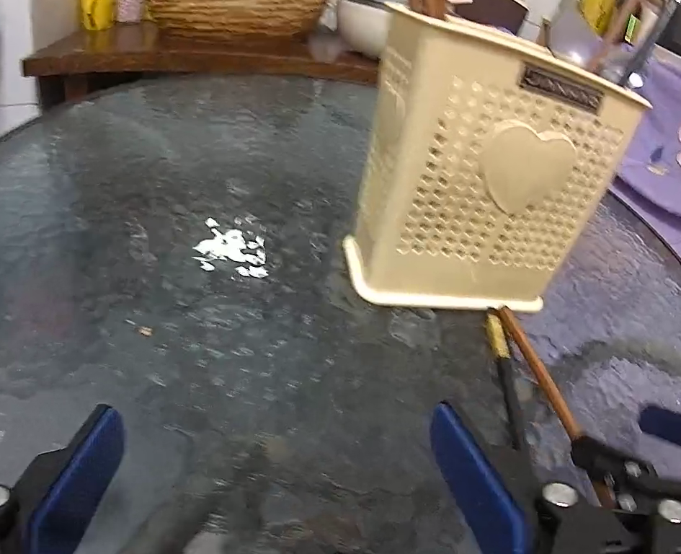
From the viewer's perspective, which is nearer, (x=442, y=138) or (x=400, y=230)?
(x=442, y=138)

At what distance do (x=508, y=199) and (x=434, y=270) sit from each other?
0.188 feet

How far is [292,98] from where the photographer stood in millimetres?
524

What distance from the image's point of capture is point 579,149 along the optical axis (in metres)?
0.196

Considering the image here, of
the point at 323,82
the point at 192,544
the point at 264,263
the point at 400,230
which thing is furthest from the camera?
the point at 323,82

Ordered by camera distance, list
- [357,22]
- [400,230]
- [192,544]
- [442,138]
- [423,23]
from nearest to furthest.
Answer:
1. [192,544]
2. [423,23]
3. [442,138]
4. [400,230]
5. [357,22]

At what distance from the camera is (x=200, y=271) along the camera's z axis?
24.6 centimetres

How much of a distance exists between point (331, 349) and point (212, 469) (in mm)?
87

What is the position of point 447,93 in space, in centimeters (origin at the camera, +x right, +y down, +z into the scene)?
(4.7, -7.7, 17.2)

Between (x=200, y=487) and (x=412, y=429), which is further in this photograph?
(x=412, y=429)

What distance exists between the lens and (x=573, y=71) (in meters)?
0.167

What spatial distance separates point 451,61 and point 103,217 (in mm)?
237

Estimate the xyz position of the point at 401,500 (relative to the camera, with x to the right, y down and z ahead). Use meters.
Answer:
(0.028, 0.091, 0.165)

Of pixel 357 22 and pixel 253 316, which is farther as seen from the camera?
pixel 357 22

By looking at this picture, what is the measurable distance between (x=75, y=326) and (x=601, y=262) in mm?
415

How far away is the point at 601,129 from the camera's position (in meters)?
0.189

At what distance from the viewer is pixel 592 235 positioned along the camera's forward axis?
39.9cm

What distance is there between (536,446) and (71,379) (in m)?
0.228

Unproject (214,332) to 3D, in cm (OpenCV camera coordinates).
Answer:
(-6.3, 2.8, 21.3)

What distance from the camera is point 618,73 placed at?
0.658ft

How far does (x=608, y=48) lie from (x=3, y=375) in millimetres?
370

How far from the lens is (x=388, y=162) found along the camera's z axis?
0.706 feet

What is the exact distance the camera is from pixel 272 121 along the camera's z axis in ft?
1.462
